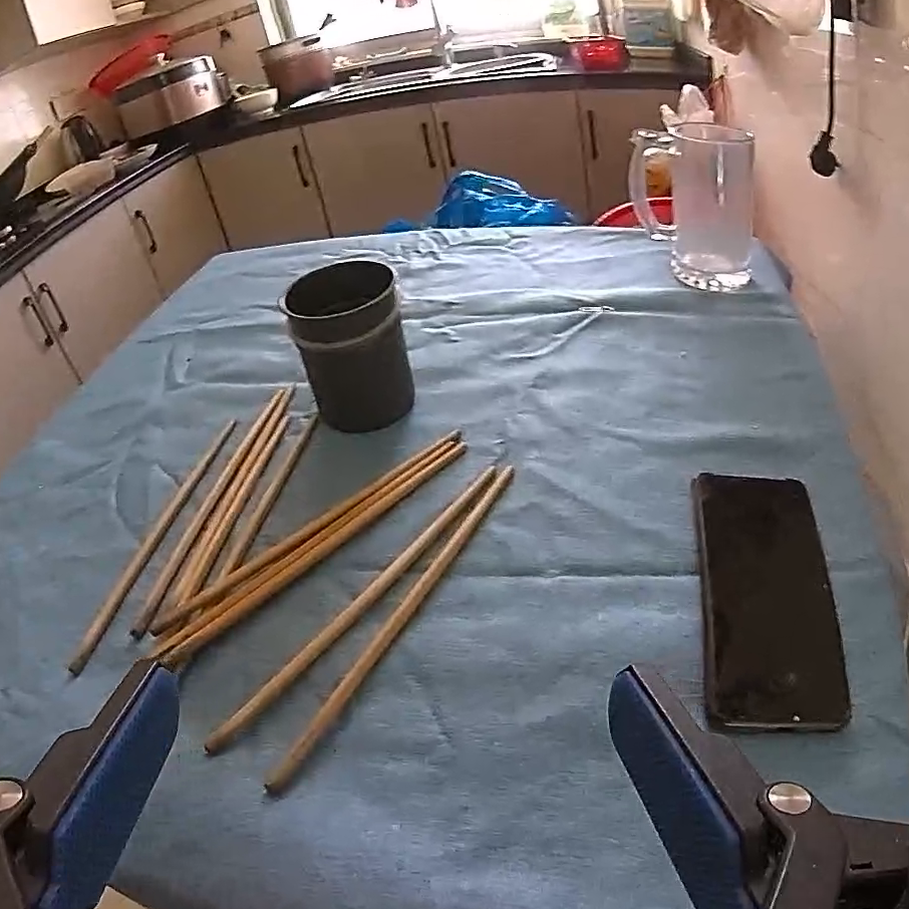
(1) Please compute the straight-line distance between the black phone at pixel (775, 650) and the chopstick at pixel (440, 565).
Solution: 0.184 m
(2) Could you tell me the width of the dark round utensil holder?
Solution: 0.070 m
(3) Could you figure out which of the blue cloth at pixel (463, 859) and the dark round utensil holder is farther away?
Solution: the dark round utensil holder
